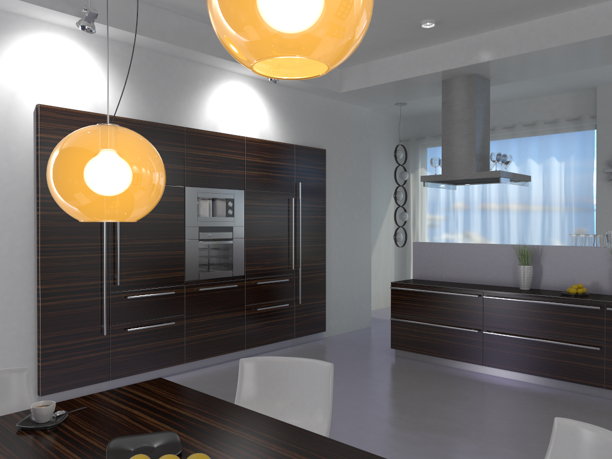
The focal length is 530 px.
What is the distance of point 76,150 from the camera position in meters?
1.54

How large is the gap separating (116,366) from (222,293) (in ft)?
4.36

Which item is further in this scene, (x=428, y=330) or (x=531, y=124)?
(x=531, y=124)

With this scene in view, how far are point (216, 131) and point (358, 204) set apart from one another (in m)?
2.63

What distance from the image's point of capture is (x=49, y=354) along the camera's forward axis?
4.40 metres

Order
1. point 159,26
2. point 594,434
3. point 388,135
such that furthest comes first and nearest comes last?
point 388,135, point 159,26, point 594,434

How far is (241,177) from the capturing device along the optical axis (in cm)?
591

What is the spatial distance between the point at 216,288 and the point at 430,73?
3.34 meters

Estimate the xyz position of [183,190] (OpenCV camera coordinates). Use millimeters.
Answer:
(-1238, -395, 5344)

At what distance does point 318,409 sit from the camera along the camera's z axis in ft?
8.78

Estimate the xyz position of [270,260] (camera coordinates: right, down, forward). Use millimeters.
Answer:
(-419, 362, 6241)

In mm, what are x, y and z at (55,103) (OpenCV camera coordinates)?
(-2118, -1063, 4478)

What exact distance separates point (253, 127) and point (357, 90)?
150cm

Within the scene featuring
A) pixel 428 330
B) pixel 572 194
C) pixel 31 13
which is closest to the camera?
pixel 31 13

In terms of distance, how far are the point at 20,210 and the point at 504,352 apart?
4.55 meters

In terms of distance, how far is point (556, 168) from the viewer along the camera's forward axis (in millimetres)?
8072

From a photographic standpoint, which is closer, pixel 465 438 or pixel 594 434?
pixel 594 434

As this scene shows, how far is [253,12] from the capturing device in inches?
39.7

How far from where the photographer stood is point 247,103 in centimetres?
605

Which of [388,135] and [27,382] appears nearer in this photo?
[27,382]

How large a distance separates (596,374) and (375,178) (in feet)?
17.6

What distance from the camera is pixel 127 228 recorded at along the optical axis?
4.91m

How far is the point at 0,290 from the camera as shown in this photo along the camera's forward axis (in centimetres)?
418
